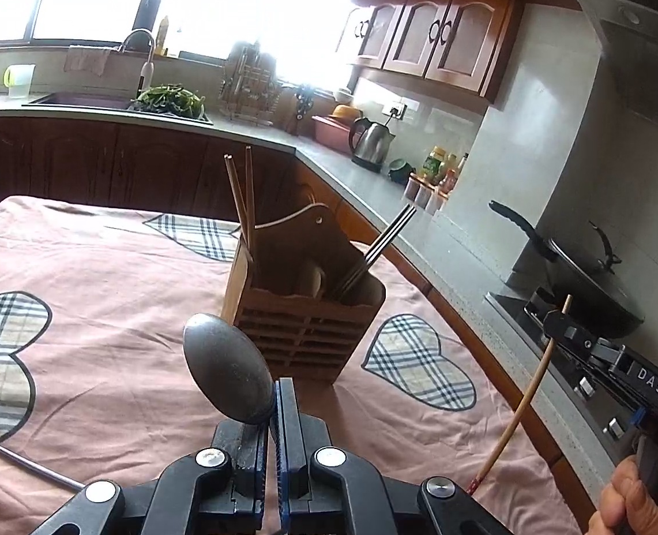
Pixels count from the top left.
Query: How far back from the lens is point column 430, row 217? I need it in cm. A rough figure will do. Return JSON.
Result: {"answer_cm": 120}
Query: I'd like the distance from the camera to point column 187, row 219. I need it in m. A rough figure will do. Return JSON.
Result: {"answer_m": 0.61}
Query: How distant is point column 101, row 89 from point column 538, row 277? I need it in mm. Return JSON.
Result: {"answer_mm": 1974}
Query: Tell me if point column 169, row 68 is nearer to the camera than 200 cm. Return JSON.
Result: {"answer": true}
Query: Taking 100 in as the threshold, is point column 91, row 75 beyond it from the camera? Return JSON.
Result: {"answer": false}
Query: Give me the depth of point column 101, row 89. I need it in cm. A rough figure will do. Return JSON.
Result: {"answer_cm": 133}
